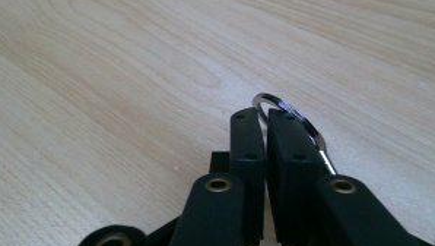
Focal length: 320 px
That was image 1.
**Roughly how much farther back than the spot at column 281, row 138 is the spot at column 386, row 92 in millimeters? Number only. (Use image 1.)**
43

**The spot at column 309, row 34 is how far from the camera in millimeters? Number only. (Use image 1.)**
147

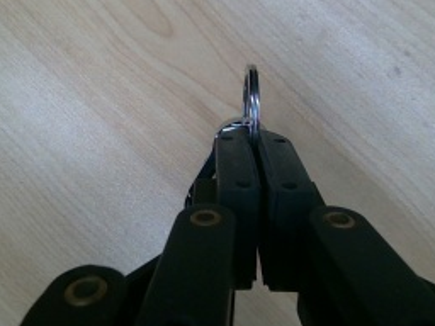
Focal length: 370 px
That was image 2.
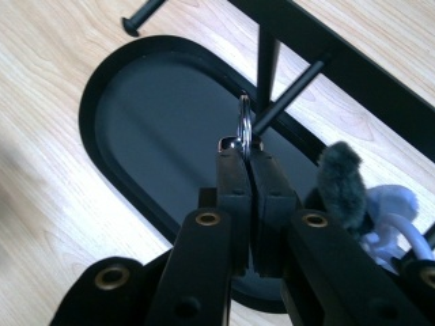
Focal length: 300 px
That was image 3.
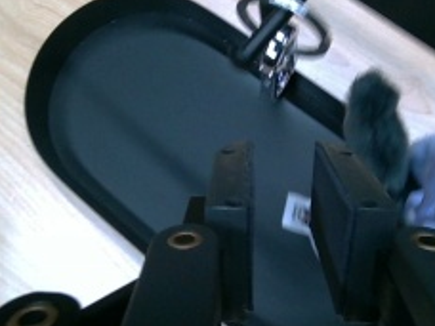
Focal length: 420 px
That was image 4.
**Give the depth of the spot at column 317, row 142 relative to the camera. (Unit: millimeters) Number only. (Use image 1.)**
122

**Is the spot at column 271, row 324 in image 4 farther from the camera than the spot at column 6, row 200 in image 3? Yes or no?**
no

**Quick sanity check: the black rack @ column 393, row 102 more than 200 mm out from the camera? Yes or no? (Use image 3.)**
no

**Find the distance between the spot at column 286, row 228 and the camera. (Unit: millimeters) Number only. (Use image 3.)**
75

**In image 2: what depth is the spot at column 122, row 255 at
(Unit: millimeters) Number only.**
145

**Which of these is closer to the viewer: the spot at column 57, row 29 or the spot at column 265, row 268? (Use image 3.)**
spot at column 265, row 268

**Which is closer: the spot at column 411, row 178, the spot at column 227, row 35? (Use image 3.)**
spot at column 411, row 178

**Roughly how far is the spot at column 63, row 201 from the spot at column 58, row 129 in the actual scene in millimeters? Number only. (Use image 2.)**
28

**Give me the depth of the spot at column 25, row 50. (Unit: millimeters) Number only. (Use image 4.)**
340

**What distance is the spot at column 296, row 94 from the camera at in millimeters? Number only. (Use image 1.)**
133

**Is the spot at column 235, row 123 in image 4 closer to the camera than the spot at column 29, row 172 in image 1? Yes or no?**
no

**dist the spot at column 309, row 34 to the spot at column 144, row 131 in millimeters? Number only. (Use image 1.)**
88

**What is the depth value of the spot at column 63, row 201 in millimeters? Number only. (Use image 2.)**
146

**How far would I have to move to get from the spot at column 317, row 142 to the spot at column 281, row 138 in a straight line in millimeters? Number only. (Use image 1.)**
42

